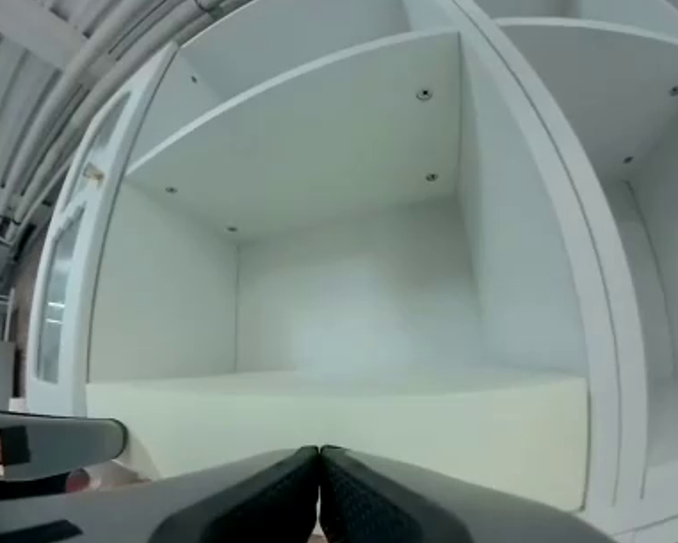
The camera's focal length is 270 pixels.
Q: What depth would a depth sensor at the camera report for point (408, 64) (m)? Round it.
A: ~0.21 metres.
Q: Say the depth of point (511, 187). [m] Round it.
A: ~0.17 metres.
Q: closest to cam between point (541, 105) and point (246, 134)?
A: Point (541, 105).
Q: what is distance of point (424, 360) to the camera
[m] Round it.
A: ~0.33 metres.
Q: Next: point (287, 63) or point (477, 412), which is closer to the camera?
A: Point (477, 412).
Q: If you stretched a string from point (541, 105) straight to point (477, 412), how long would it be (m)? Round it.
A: ~0.18 metres.
